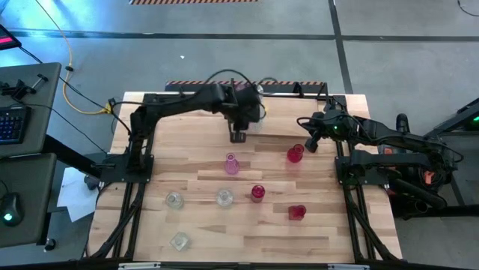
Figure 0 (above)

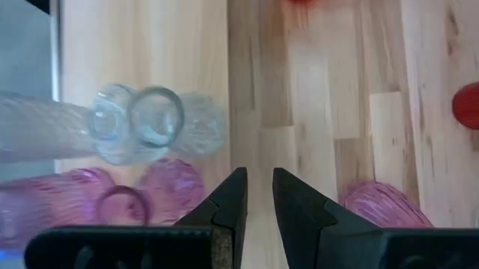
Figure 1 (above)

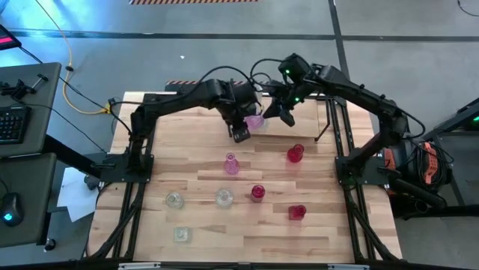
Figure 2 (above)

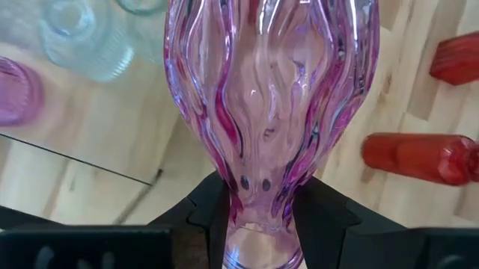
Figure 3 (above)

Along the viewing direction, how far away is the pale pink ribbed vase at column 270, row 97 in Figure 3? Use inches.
Its depth is about 2.8 inches.
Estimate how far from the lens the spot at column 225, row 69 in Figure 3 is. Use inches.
2.7 inches.
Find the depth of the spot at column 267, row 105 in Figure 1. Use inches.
11.5 inches from the camera.
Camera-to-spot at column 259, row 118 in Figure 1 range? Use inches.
Looks like 11.6 inches.
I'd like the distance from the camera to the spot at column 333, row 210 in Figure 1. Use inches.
Around 2.6 inches.
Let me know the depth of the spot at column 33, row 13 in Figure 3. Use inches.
The depth is 7.6 inches.
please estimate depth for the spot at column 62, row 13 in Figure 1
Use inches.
11.3 inches or so.
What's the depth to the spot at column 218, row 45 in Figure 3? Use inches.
Roughly 2.7 inches from the viewpoint.
